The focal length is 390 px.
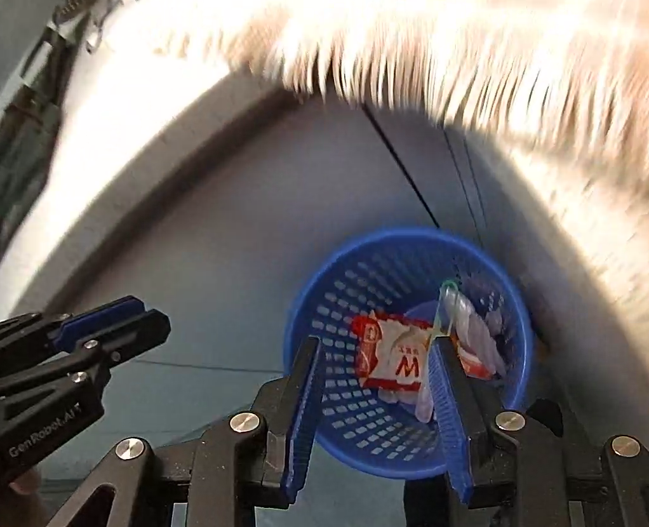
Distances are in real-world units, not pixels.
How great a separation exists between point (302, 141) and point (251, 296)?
0.235 metres

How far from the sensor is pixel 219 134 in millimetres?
224

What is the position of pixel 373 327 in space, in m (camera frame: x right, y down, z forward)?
(0.063, 0.084, 0.505)

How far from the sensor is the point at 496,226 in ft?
1.215

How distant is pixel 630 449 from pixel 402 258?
38.7 cm

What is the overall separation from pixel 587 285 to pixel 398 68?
98 mm

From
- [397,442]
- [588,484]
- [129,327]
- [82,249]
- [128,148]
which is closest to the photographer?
[588,484]

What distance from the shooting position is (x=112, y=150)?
0.227 meters

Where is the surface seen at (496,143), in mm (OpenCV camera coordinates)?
(53, -38, 110)

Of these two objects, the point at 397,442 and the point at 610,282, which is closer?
the point at 610,282

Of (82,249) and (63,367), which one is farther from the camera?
(82,249)

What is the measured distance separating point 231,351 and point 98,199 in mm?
408

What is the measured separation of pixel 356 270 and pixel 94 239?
0.921ft

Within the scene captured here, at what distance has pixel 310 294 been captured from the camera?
0.418m

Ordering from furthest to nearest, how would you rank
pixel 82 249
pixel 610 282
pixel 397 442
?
pixel 397 442 > pixel 82 249 > pixel 610 282

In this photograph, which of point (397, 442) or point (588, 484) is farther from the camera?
point (397, 442)

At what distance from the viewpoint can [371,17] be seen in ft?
0.434

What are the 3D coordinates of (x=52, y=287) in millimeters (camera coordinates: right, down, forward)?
(-228, 22, 267)

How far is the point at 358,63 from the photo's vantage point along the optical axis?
138 millimetres

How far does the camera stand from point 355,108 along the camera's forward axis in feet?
0.886

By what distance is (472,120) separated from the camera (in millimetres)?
108

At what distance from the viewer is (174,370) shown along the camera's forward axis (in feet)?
1.864

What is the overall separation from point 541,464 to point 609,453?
0.053 ft
